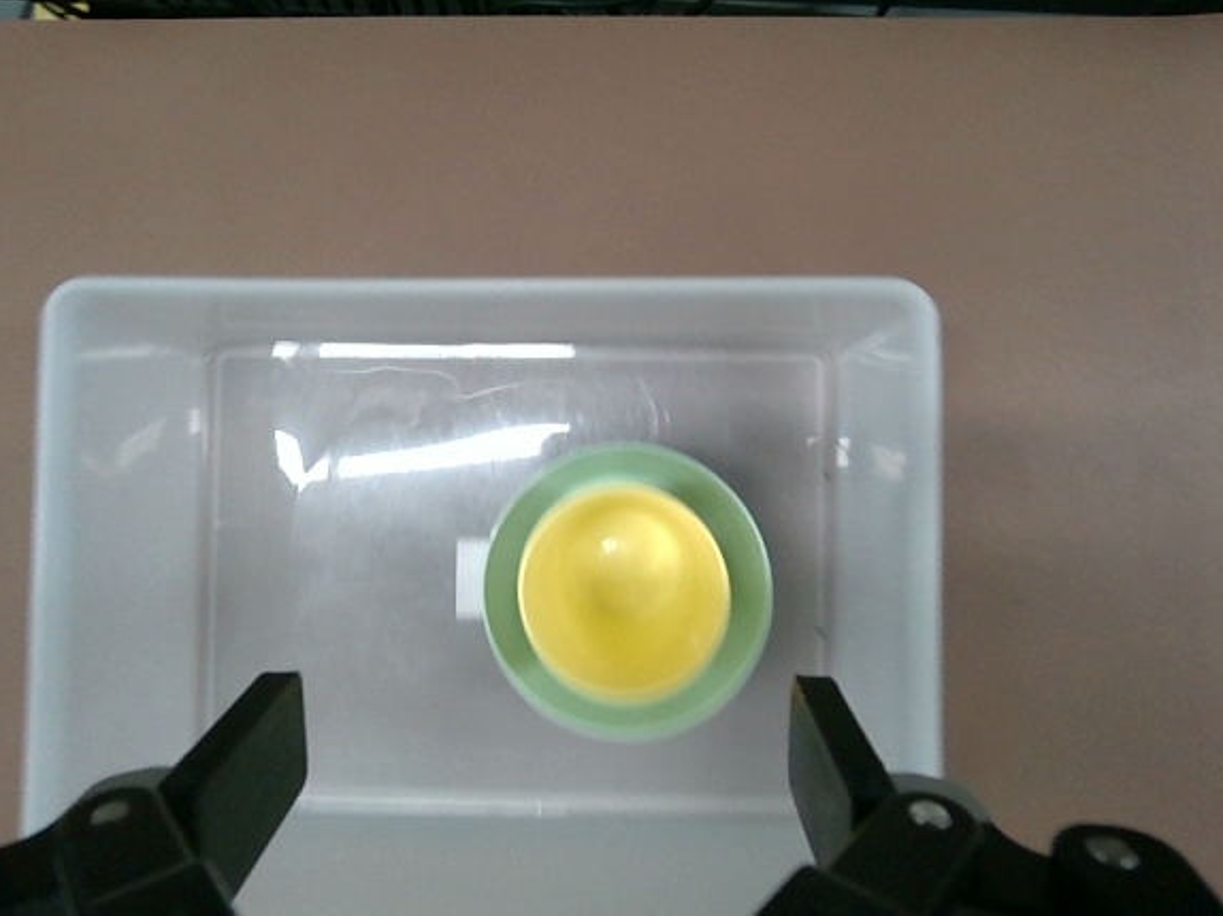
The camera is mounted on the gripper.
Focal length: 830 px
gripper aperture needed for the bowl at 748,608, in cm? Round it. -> 12 cm
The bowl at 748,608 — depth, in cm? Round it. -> 33 cm
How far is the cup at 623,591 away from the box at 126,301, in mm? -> 216 mm
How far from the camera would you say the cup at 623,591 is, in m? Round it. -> 0.31 m
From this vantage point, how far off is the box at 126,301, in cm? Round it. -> 31 cm
